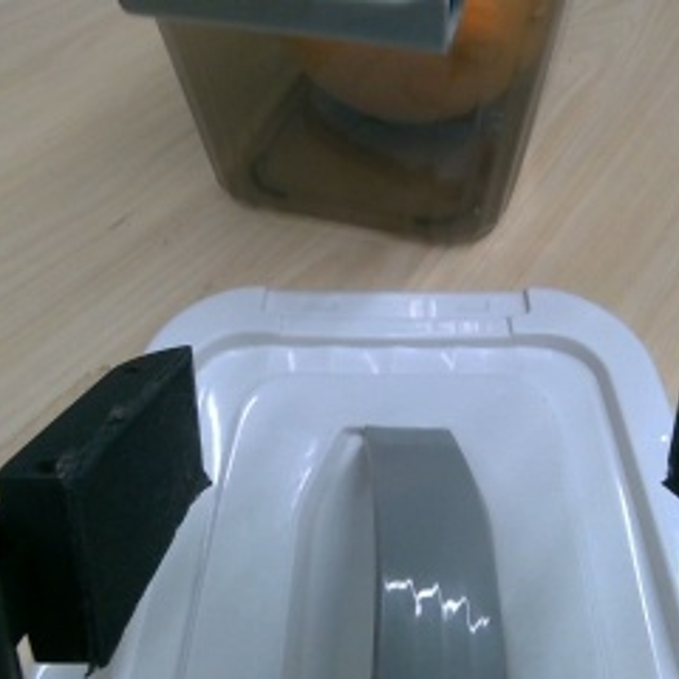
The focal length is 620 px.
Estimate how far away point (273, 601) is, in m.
0.16
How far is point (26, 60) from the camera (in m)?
0.35
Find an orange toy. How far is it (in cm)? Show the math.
Position in the image: (408, 86)
Edge pixels: (327, 89), (523, 44)
Apparent span = √((523 − 327)² + (89 − 44)²) = 201 px
Real span ≈ 6.2 cm
Depth = focal length × real span ÷ apparent span = 620 × 6.2 ÷ 201 = 19.1 cm
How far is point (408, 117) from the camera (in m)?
0.20
